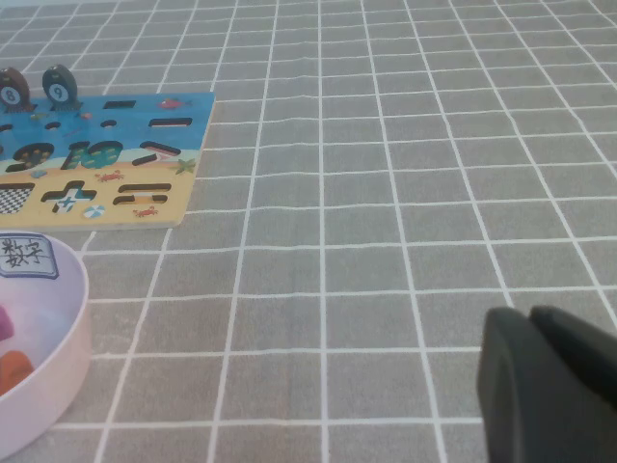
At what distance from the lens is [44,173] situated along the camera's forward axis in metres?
0.415

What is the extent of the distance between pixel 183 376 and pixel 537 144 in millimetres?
291

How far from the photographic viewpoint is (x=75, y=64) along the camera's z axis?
0.570 m

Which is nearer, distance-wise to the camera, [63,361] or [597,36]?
[63,361]

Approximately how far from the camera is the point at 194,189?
39.5cm

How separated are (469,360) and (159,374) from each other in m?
0.146

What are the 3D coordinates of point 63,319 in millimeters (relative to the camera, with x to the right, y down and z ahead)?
(-122, 42, 302)

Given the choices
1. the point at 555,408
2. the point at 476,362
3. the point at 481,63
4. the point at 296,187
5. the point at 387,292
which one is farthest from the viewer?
the point at 481,63

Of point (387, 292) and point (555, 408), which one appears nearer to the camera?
point (555, 408)

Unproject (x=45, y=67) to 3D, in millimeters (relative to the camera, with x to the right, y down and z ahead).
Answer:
(-248, -167, 571)

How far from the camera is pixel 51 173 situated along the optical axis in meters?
0.415

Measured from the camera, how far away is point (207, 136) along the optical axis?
44.7 centimetres

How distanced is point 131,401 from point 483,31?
1.578ft

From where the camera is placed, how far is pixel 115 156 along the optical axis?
0.427 meters

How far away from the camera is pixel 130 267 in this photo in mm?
339

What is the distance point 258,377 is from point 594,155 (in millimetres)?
278

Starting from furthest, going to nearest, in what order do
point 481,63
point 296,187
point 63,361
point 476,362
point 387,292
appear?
point 481,63 > point 296,187 > point 387,292 > point 476,362 > point 63,361

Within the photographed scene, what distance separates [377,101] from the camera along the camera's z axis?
0.473 m

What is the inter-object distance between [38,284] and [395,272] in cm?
18.9

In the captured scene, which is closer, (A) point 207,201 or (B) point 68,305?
(B) point 68,305

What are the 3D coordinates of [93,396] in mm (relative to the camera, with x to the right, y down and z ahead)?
(-96, 74, 272)

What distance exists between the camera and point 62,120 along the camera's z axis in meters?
0.473

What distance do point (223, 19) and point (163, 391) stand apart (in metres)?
0.479
